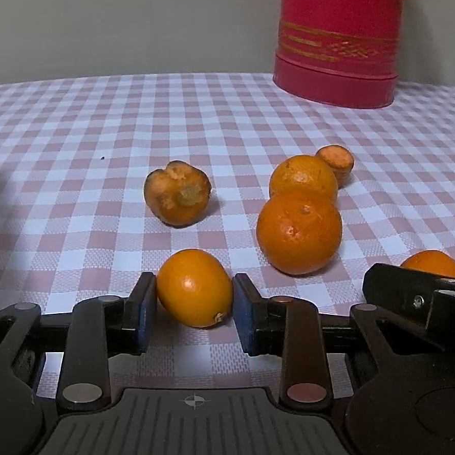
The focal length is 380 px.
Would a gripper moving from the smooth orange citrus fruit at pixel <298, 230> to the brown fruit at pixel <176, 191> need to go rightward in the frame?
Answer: no
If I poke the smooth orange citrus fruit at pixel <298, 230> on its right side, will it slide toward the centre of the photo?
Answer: yes
